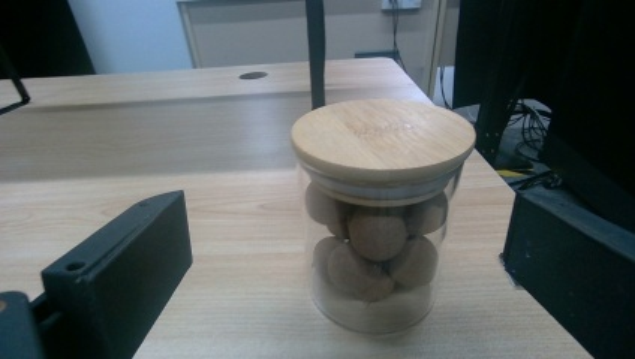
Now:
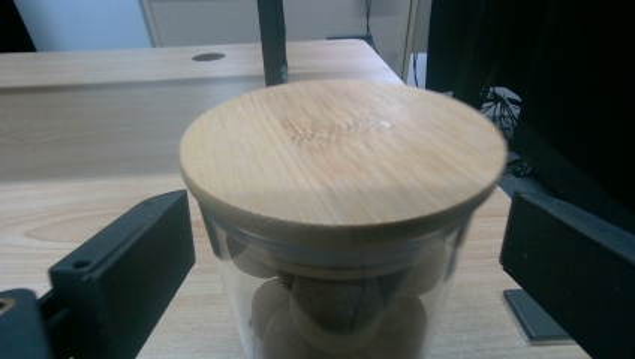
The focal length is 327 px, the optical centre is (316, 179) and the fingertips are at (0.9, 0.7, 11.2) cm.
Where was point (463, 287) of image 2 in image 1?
[469, 252]
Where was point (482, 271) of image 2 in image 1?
[485, 242]
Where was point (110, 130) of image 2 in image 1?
[180, 137]
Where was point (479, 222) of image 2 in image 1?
[484, 207]
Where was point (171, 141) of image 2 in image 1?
[230, 146]
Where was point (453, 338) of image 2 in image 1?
[459, 283]
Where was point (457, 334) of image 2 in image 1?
[462, 280]
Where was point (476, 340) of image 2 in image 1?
[476, 284]
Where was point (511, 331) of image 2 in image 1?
[503, 280]
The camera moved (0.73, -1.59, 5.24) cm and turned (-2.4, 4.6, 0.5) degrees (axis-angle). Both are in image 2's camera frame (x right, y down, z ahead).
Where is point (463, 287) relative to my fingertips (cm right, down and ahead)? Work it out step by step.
Match in image 1: (469, 252)
Lens distortion: small
Corrected for the turn = (469, 252) rotated by (2.4, -4.6, -0.5) degrees = (438, 234)
Shift in y = 234 - 287 = -53 px
Pixels from centre = 234 - 179 = 55 px
Depth = (focal length × move down - pixels from centre × move ahead) / shift = (327 × (-1.59) - 55 × 5.24) / (-53) = (-519.93 - 288.2) / (-53) = -808.13 / (-53) = 15.2 cm
Right of the camera = (x - centre x) × depth / focal length = (463 - 316) × 15.2 / 327 = 6.8 cm
Down from the camera = (y - centre y) × depth / focal length = (287 - 179) × 15.2 / 327 = 5.0 cm
Offset = (right, down, depth) - fingertips = (6.8, 5.0, 15.2) - (0.9, 0.7, 11.2) = (5.9, 4.3, 4.0) cm
Between the fingers? no
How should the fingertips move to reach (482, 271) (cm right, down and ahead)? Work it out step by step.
Match in image 1: (485, 242)
Lens distortion: small
Corrected for the turn = (485, 242) rotated by (2.4, -4.6, -0.5) degrees = (452, 225)
Shift in y = 225 - 271 = -46 px
Pixels from centre = 225 - 179 = 46 px
Depth = (focal length × move down - pixels from centre × move ahead) / shift = (327 × (-1.59) - 46 × 5.24) / (-46) = (-519.93 - 241.04) / (-46) = -760.97 / (-46) = 16.5 cm
Right of the camera = (x - centre x) × depth / focal length = (482 - 316) × 16.5 / 327 = 8.4 cm
Down from the camera = (y - centre y) × depth / focal length = (271 - 179) × 16.5 / 327 = 4.6 cm
Offset = (right, down, depth) - fingertips = (8.4, 4.6, 16.5) - (0.9, 0.7, 11.2) = (7.5, 3.9, 5.3) cm
Between the fingers? no
